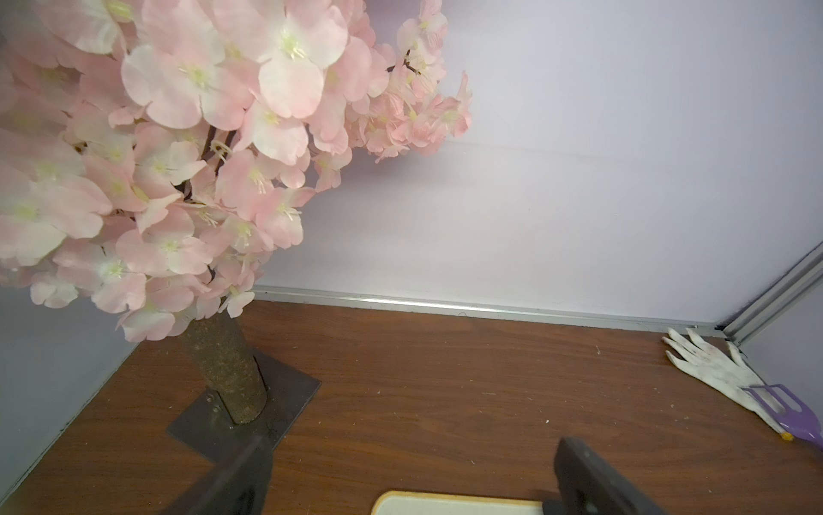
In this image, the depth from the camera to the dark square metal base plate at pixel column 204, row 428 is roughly 37 centimetres.
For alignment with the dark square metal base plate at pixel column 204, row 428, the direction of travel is left.
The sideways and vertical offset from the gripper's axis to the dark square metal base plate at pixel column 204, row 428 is 27 centimetres left and 25 centimetres down.
